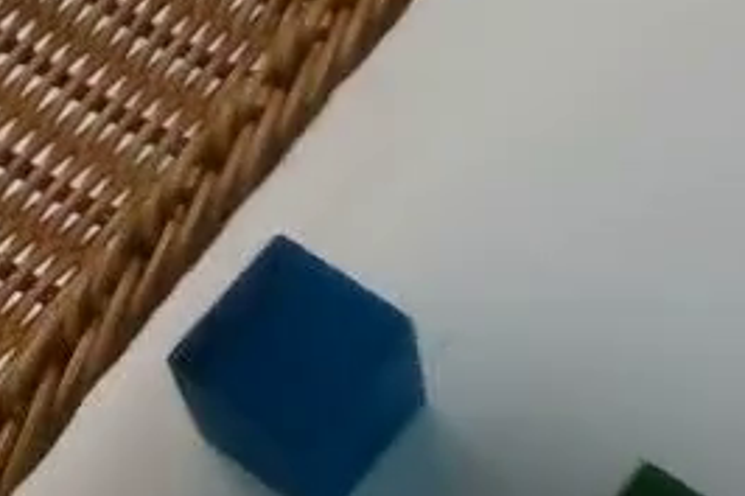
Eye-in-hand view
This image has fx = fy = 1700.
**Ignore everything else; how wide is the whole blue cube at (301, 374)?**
2.6 inches

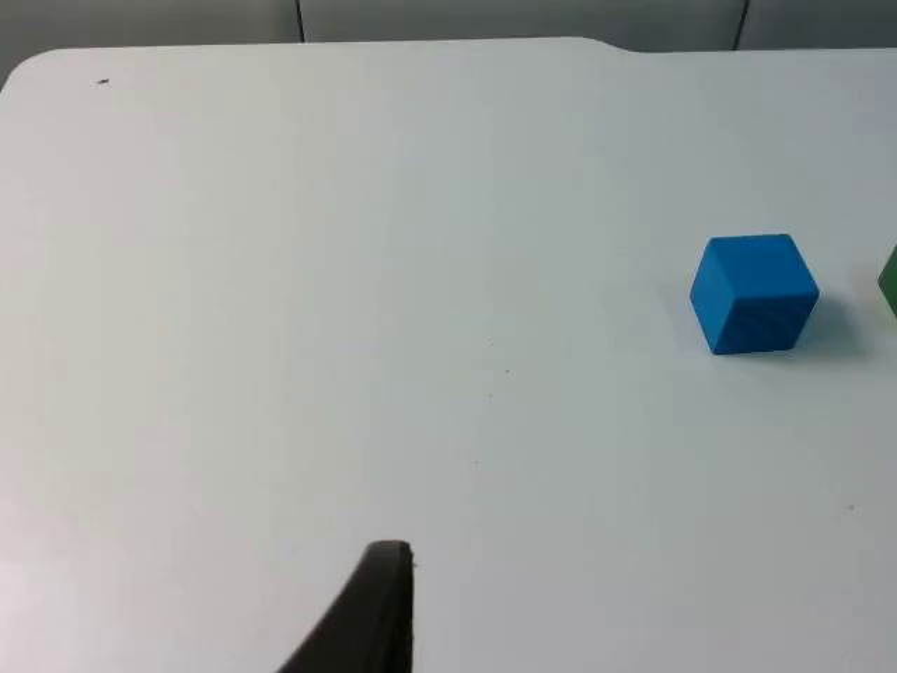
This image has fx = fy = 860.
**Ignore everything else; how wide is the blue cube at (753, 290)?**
3.1 inches

